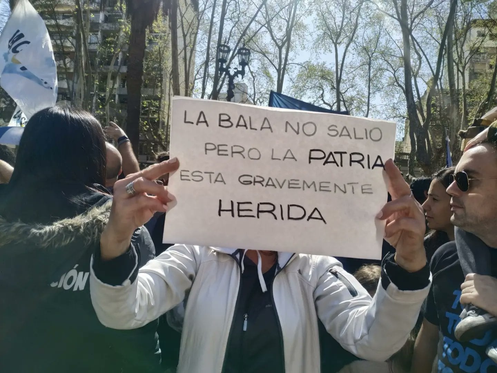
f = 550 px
[request] What's the camera's distance to the white jacket sleeve seen at (364, 313) in mm? Roughly is fine. Just the number.
[reply] 1084
[request] distance the white jacket sleeve seen at (364, 313) and the cardboard placard seen at (276, 179)
Answer in mm. Roughly is fine. Just the number.
[reply] 318
[request] Checking: how far is the cardboard placard from my camera right now in mm? Roughly is fine. Just the number.
[reply] 1072
[request] how far away is the surface at (231, 220) from the camera in this shot
Answer in mm. Roughly is fine. Just the number.
[reply] 1066
[request] Check whether the distance from the camera to the surface at (66, 176) exceeds 2100 mm. Answer yes or no.
[reply] no
[request] Compute the depth of the surface at (350, 216) in camera coordinates. Answer in mm. Roughly is fine. Just the number.
[reply] 1063
[request] I need the actual distance from the surface at (66, 176) to the surface at (284, 266), not the on-screen one. Answer in mm. Roughly is fine. Just the number.
[reply] 497
